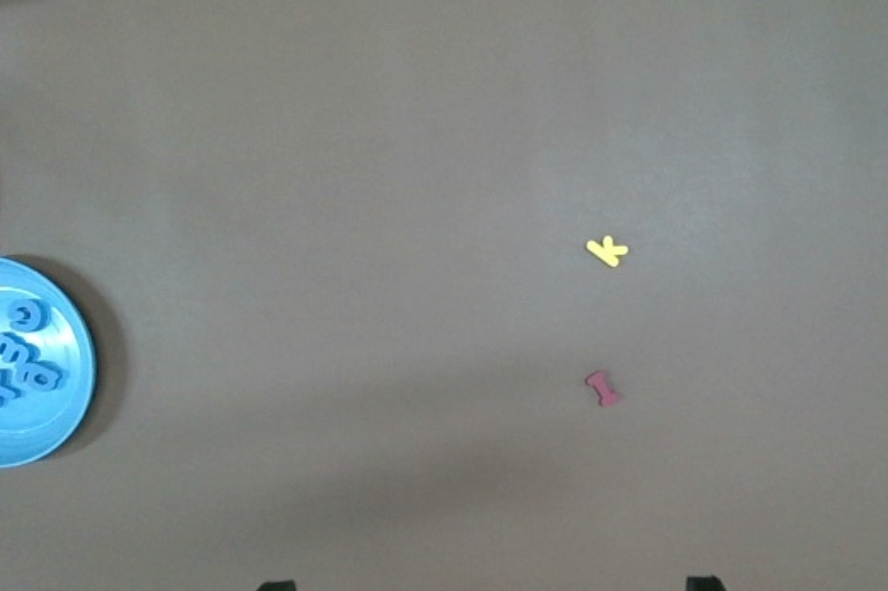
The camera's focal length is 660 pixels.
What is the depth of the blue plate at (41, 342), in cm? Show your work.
Actual span ≈ 16.9 cm
Edge pixels: (42, 275), (42, 457)
Apparent span = 457 - 275 = 182 px
Depth = focal length * actual span / apparent span = 660 * 16.9 / 182 = 61.3 cm
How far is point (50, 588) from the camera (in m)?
0.649
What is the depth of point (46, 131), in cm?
60.4
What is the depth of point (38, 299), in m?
0.609
